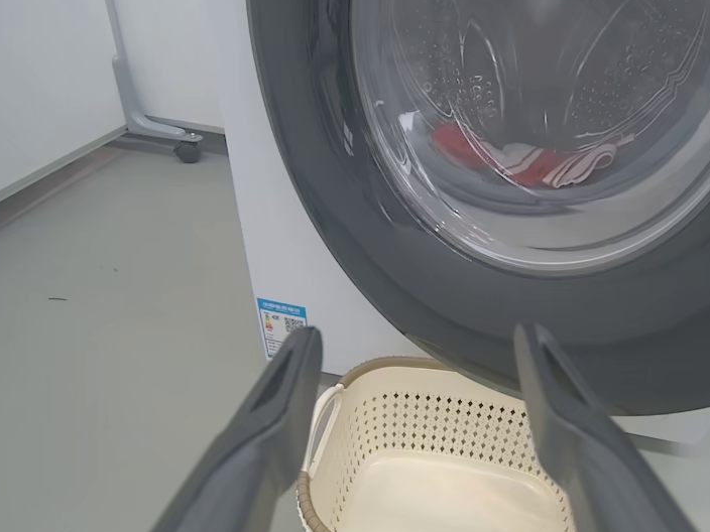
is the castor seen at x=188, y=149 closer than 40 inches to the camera No.
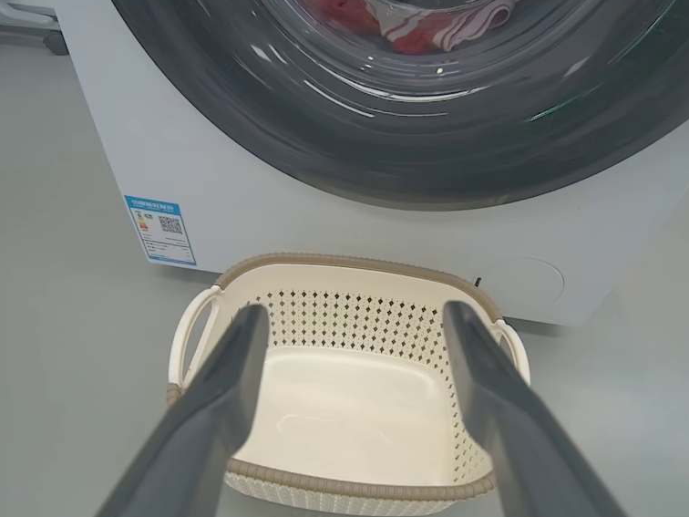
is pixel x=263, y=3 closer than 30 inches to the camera Yes.
